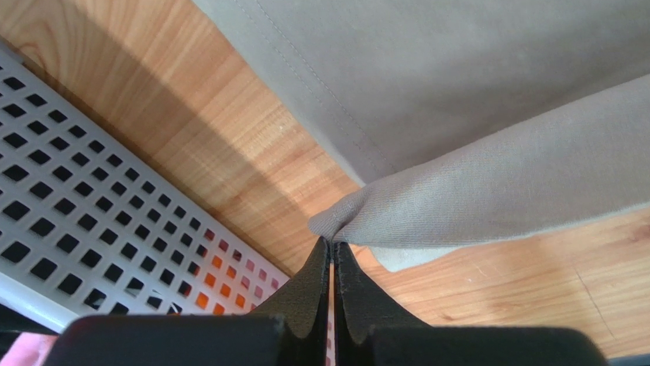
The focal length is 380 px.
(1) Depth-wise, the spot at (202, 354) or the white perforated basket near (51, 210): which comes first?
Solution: spot at (202, 354)
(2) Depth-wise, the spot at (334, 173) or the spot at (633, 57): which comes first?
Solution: spot at (633, 57)
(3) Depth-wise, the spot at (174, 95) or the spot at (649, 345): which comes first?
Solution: spot at (174, 95)
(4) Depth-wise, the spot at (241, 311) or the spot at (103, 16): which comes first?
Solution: spot at (103, 16)
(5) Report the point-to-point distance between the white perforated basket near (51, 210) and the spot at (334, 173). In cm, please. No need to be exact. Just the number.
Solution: 13
